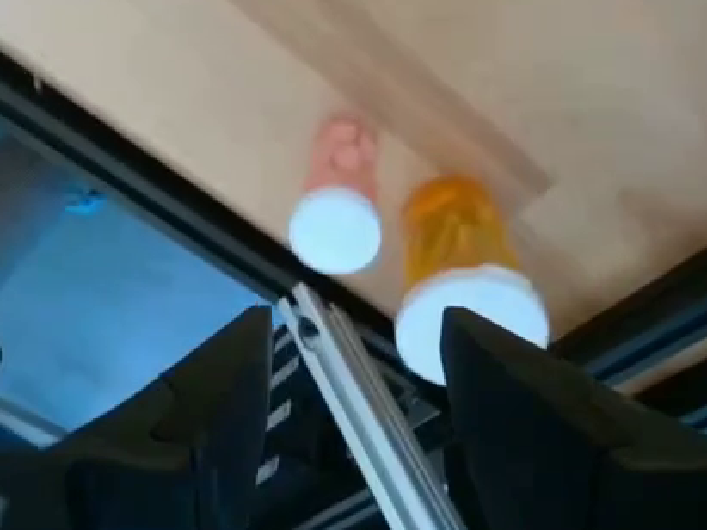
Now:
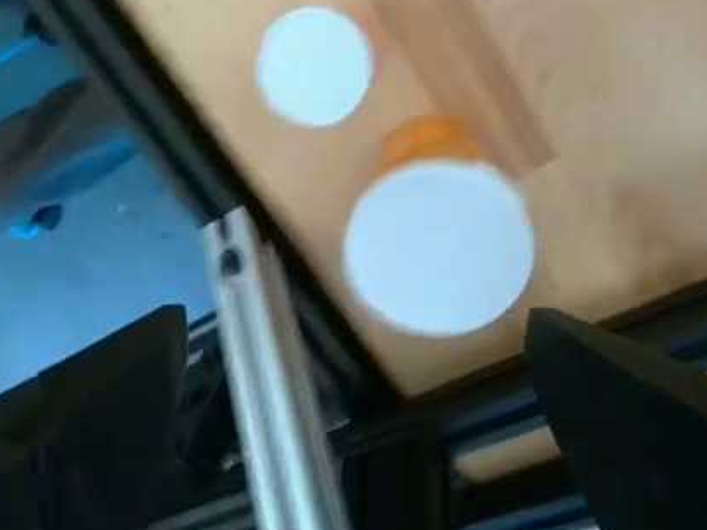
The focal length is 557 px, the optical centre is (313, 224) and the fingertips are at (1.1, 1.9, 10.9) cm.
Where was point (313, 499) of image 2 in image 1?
[414, 487]
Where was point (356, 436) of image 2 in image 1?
[445, 428]
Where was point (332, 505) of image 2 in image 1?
[429, 489]
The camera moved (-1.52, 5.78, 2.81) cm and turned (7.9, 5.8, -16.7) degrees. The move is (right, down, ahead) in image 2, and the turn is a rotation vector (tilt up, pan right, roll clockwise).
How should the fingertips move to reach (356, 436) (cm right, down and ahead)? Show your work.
Same point in image 1: (445, 428)
Lens distortion: small
Without the rotation = (445, 428) rotated by (-7.9, -5.8, 16.7) degrees = (316, 539)
Shift in y = 539 - 436 = 103 px
Pixels from centre = 539 - 224 = 315 px
Depth = (focal length * move down - pixels from centre * move ahead) / shift = (557 * 5.78 - 315 * 2.81) / 103 = (3219.46 - 885.15) / 103 = 2334.31 / 103 = 22.7 cm
Right of the camera = (x - centre x) * depth / focal length = (356 - 313) * 22.7 / 557 = 1.8 cm
Down from the camera = (y - centre y) * depth / focal length = (436 - 224) * 22.7 / 557 = 8.6 cm
From the fingertips = (right, down, depth) - fingertips = (1.8, 8.6, 22.7) - (1.1, 1.9, 10.9) = (0.7, 6.7, 11.8) cm
Would the fingertips close on that exact spot? no
